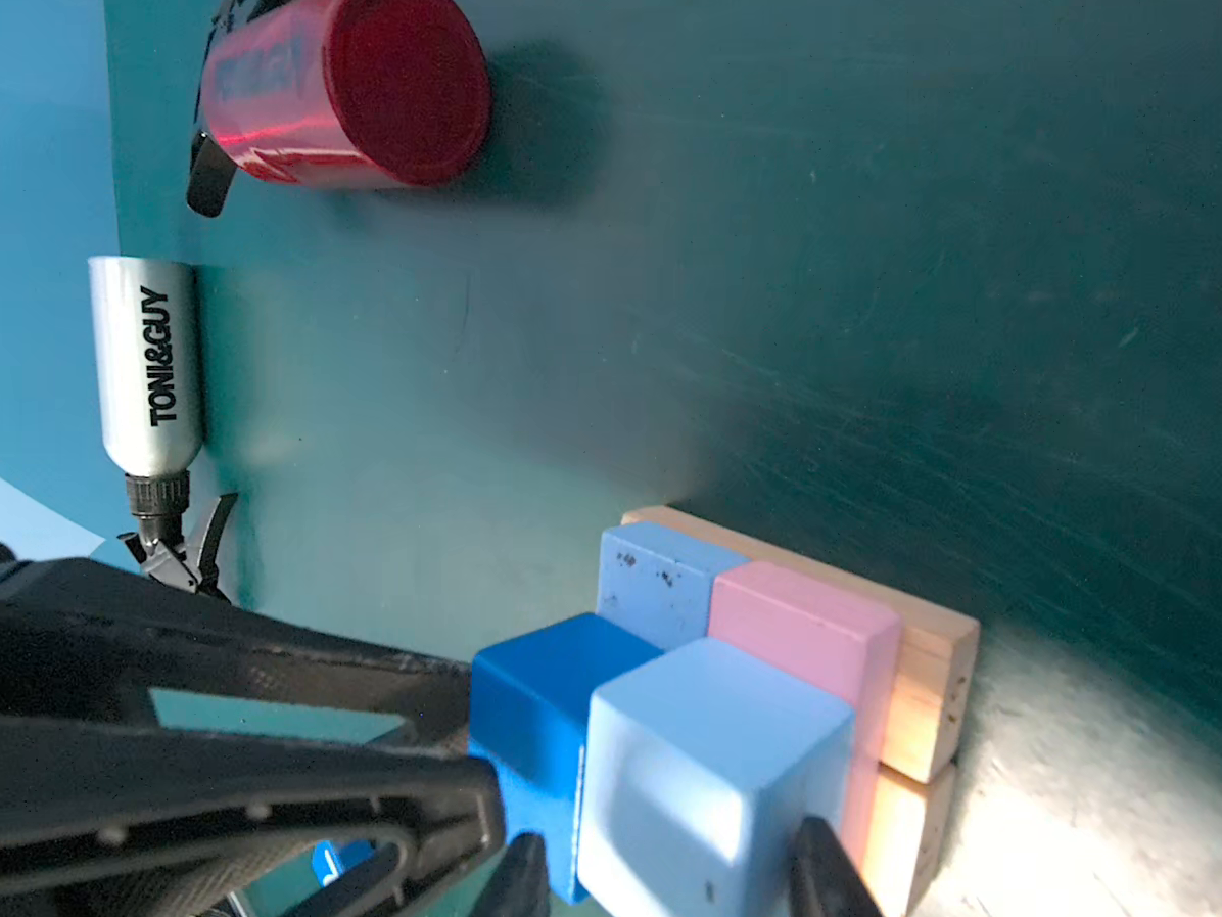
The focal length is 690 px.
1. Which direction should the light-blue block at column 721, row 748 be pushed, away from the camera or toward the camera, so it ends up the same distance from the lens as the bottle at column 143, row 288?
Away from the camera
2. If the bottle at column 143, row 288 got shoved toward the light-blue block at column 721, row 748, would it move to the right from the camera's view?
Yes
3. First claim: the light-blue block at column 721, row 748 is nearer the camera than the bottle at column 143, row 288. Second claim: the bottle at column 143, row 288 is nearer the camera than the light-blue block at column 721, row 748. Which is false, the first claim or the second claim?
The second claim
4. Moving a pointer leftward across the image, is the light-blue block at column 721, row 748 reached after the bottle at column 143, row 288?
No
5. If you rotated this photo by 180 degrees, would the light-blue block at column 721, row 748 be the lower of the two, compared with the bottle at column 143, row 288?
No
